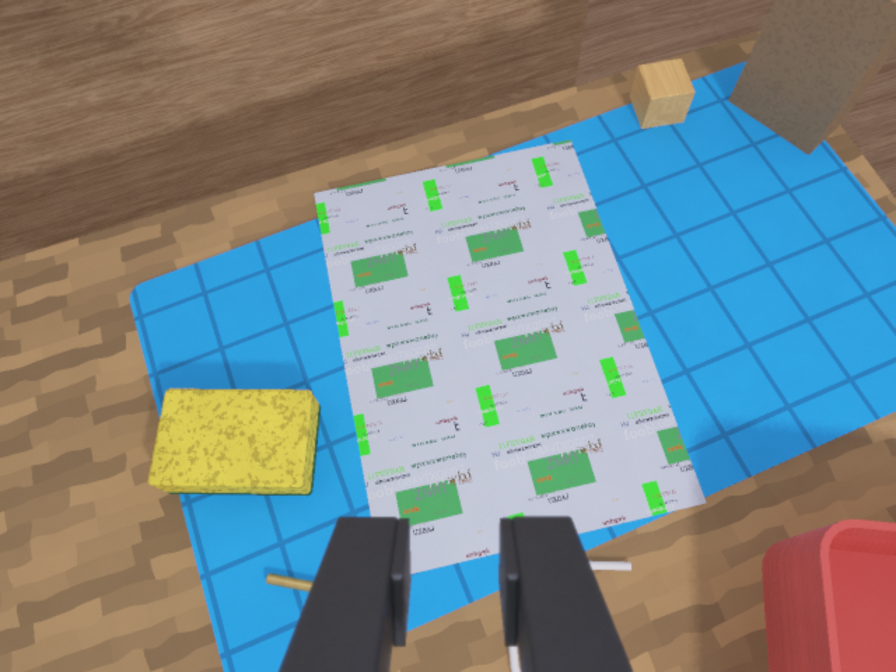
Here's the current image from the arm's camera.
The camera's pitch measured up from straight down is 24 degrees.
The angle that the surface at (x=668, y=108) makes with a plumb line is 0 degrees.
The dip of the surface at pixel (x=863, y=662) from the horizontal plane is 0 degrees.
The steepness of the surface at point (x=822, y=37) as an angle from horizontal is 90 degrees.
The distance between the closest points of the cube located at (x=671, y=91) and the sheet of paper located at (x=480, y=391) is 5.8 centimeters.
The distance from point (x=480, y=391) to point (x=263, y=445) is 14.7 centimeters.
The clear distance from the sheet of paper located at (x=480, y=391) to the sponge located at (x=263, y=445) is 2.1 centimeters.
